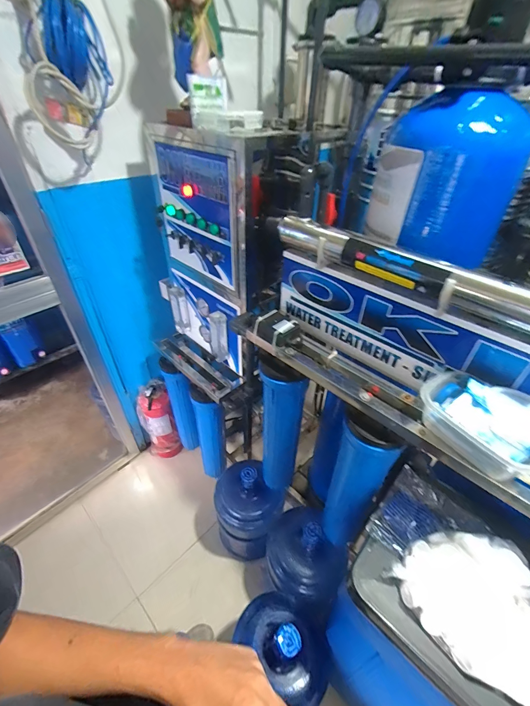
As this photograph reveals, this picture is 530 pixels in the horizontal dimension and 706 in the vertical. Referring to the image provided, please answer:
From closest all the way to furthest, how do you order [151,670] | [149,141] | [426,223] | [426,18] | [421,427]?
[151,670], [421,427], [426,223], [149,141], [426,18]

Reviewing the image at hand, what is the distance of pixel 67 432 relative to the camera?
1.750 meters

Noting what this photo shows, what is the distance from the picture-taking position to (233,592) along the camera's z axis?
44.07 inches

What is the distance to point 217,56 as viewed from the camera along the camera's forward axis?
0.737m

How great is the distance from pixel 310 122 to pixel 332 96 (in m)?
0.115

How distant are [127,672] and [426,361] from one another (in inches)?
23.08

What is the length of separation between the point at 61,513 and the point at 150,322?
93.3 cm

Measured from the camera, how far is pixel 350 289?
2.067 feet

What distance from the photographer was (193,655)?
0.322 metres

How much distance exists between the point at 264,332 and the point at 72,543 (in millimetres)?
1362

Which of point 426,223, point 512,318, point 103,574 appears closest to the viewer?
point 512,318

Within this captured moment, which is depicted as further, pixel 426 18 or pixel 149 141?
pixel 426 18

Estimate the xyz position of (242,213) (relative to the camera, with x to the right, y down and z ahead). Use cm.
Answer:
(-5.2, -32.1, 72.9)

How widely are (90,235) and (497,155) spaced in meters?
1.025

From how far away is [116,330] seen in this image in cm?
118.9

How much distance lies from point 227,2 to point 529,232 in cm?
106.1

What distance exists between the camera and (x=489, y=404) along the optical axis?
1.528 ft

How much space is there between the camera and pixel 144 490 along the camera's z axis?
153.9cm

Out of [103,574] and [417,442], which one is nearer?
[417,442]

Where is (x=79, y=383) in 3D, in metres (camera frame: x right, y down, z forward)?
(-1.146, 0.187, 1.949)

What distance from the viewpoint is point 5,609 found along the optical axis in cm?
28.7

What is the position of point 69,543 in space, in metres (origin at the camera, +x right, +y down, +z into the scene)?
(-0.838, 0.818, 1.353)
